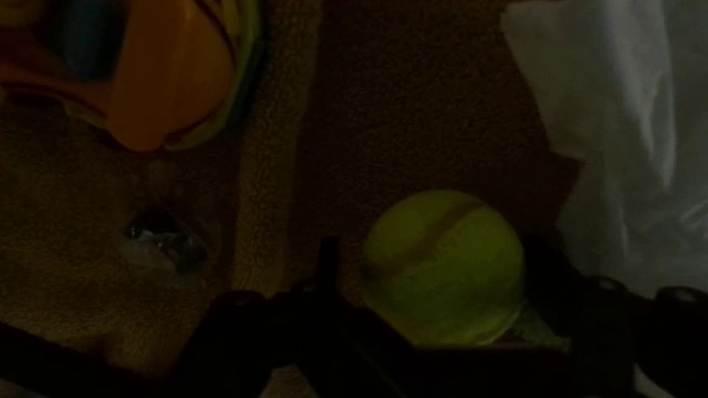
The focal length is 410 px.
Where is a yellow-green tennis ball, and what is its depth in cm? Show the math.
Location: (442, 265)
Opposite edges: (362, 267), (524, 267)
Apparent size = 524 - 362 = 162 px
Real size ≈ 5.6 cm
Distance = focal length · real size / apparent size = 410 · 5.6 / 162 = 14.2 cm
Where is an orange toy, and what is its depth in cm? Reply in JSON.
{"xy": [171, 72], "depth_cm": 11.5}
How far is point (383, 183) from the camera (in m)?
0.173
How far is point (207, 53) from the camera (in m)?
0.119
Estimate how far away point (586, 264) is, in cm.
15.1
